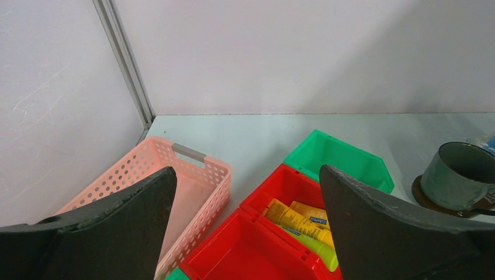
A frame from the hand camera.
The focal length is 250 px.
- Is the separation between the yellow tube located at (277, 212) and the tool tip below 0.17 metres? Return JSON.
- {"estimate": false}
- Is the dark mug located at the right of the gripper, in this picture? Return JSON.
- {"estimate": true}
- how far in front of the tool tip is the yellow-green tube located at (320, 249), along the approach
Report lengths in metres. Return JSON.
- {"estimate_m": 0.029}
- Operator check: the yellow-green tube located at (320, 249) left or right of TCP? Return JSON.
- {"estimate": "right"}
- Depth to the dark mug, please. Report lengths in metres. Return JSON.
- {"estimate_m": 0.388}
